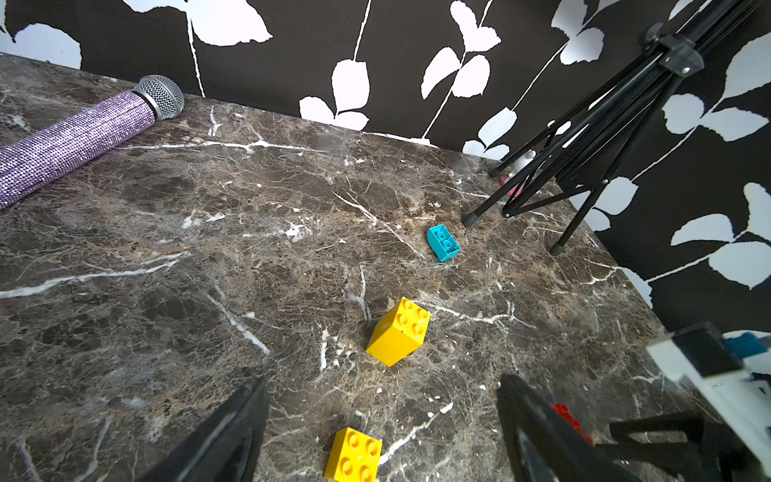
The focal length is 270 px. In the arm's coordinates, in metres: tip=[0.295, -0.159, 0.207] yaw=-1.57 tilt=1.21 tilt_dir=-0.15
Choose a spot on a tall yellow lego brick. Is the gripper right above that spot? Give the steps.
Tall yellow lego brick: at (397, 338)
Spot straight below the gripper: (298, 445)
Offset right in the picture ≈ 0.067 m
Offset up in the picture ≈ 0.071 m
Picture right, in the arm's axes = (cos(yaw), sin(yaw)) = (cos(-1.57), sin(-1.57)) = (0.001, -1.000)
Picture up, in the arm's axes = (-sin(yaw), cos(yaw)) = (1.000, 0.001)
Move = offset right * picture right + offset up * picture up = 0.067 * (0.001, -1.000) + 0.071 * (1.000, 0.001) = (0.071, -0.067) m
Goal = tip + move = (0.295, -0.159) + (0.071, -0.067) = (0.366, -0.226) m
Length of the move = sqrt(0.071^2 + (-0.067)^2) = 0.098 m
Lined up (within 0.02 m)? 0.098 >= 0.02, so no
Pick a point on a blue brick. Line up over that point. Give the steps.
Blue brick: at (443, 243)
Spot straight below the gripper: (298, 445)
Offset right in the picture ≈ 0.168 m
Offset up in the picture ≈ 0.235 m
Picture right, in the arm's axes = (cos(yaw), sin(yaw)) = (cos(-1.57), sin(-1.57)) = (0.001, -1.000)
Picture up, in the arm's axes = (-sin(yaw), cos(yaw)) = (1.000, 0.001)
Move = offset right * picture right + offset up * picture up = 0.168 * (0.001, -1.000) + 0.235 * (1.000, 0.001) = (0.235, -0.168) m
Goal = tip + move = (0.295, -0.159) + (0.235, -0.168) = (0.530, -0.327) m
Length of the move = sqrt(0.235^2 + (-0.168)^2) = 0.289 m
Already lined up (within 0.02 m)? 0.289 >= 0.02, so no
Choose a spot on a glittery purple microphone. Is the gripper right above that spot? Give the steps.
Glittery purple microphone: at (92, 129)
Spot straight below the gripper: (298, 445)
Offset right in the picture ≈ -0.270 m
Offset up in the picture ≈ 0.244 m
Picture right, in the arm's axes = (cos(yaw), sin(yaw)) = (cos(-1.57), sin(-1.57)) = (0.001, -1.000)
Picture up, in the arm's axes = (-sin(yaw), cos(yaw)) = (1.000, 0.001)
Move = offset right * picture right + offset up * picture up = -0.270 * (0.001, -1.000) + 0.244 * (1.000, 0.001) = (0.244, 0.270) m
Goal = tip + move = (0.295, -0.159) + (0.244, 0.270) = (0.539, 0.111) m
Length of the move = sqrt(0.244^2 + 0.270^2) = 0.364 m
Lined up (within 0.02 m)? 0.364 >= 0.02, so no
